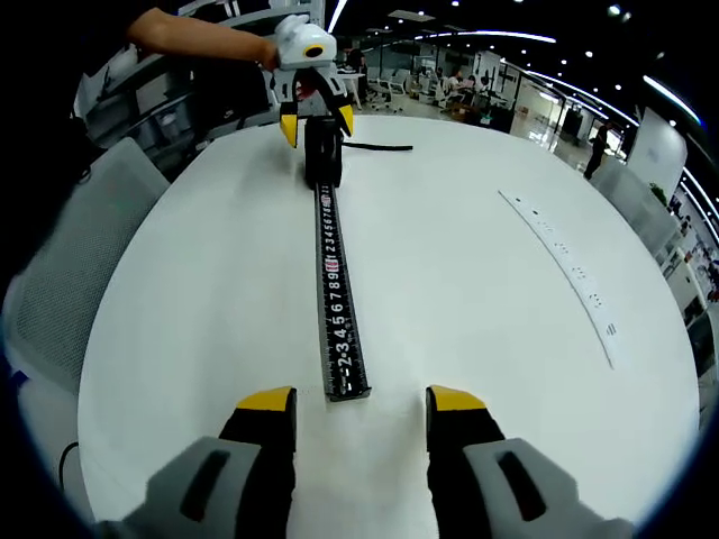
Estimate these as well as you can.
Operator: Is the point at x=365, y=429 set back farther from the camera than the point at x=402, y=103? Reply YES or NO.
Robot: NO
Operator: In this picture, how far from the camera is the point at x=170, y=274? (Unit: centimeters) Roughly is fine.
Robot: Estimated at 19 centimetres.
Operator: depth from camera for the point at x=380, y=435
(Unit: centimeters) Roughly is fine.
Robot: Estimated at 12 centimetres.
Operator: Tell me the distance from the viewpoint to the point at x=280, y=337. (Unit: centimeters) Roughly is fine.
Robot: 16 centimetres or so.
Operator: 5 centimetres: is the point at x=372, y=459 farther than that from the camera? Reply YES or NO.
Robot: YES
Operator: How far is the point at x=402, y=103 located from the point at x=280, y=337? (Unit: centimeters) Roughly is fine.
Robot: Around 520 centimetres.
